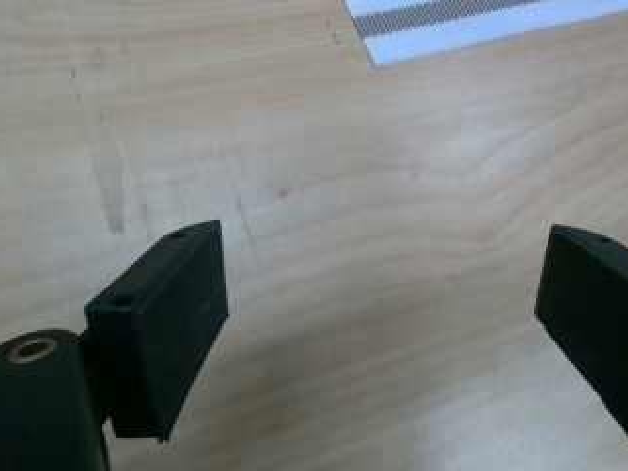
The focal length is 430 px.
If I'm looking through this camera, how far away is the placemat at (477, 26)?

174 mm

If I'm looking through this camera, how far away is point (575, 418)?

128 mm

If I'm looking through this camera, how far away is point (322, 334)?

134 mm

If I'm looking through this camera, how far away is point (418, 124)?

159 mm

If I'm looking through this camera, how far away is point (201, 252)?

89 mm

